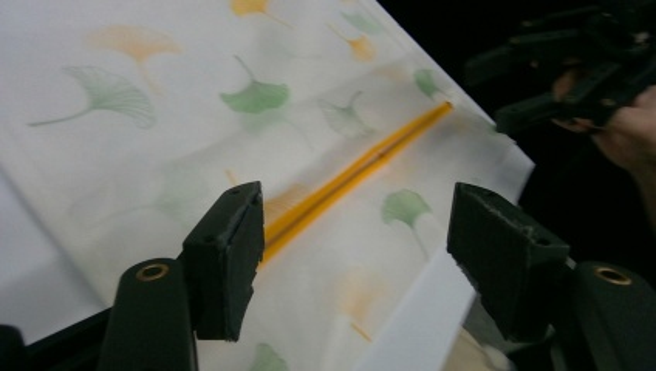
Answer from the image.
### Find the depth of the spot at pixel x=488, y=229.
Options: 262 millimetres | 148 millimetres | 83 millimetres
83 millimetres

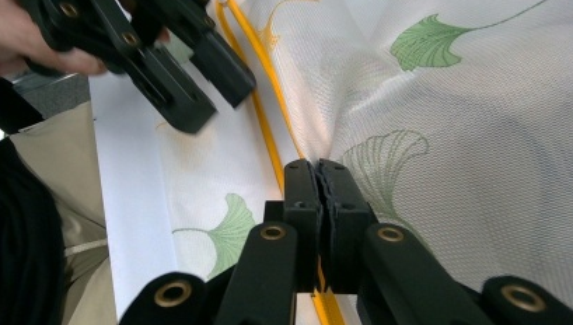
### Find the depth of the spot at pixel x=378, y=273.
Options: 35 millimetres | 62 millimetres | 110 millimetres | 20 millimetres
62 millimetres

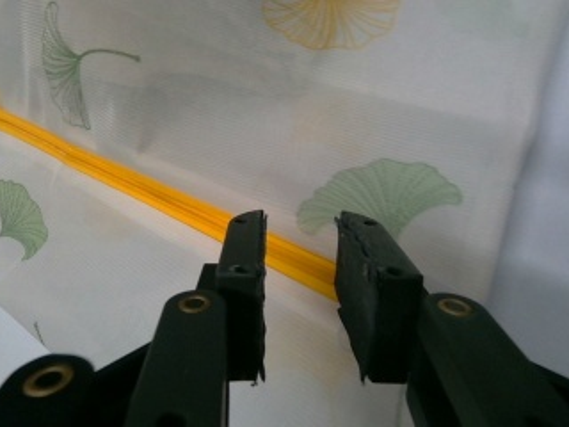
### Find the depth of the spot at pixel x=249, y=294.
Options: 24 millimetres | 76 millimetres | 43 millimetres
76 millimetres

